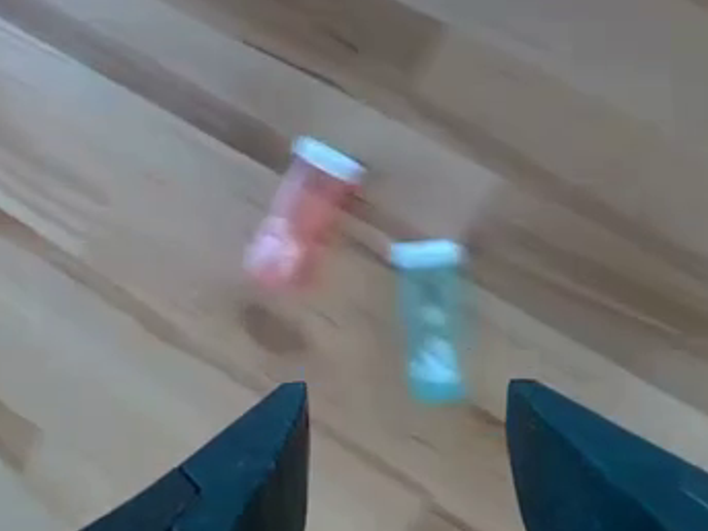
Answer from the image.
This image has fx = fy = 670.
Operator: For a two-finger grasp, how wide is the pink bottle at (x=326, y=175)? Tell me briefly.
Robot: 1.1 in wide.
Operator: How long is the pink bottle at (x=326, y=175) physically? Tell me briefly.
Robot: That's around 2.7 in.
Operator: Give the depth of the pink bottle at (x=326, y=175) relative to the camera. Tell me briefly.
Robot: 11.4 in from the camera.
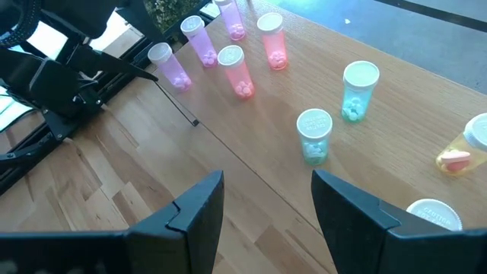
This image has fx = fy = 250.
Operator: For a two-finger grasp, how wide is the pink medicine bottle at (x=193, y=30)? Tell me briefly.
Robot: 0.9 in wide.
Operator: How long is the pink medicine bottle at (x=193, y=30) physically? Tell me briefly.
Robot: That's around 2.5 in.
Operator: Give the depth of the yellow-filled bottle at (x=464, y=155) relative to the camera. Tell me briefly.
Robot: 7.3 in from the camera.
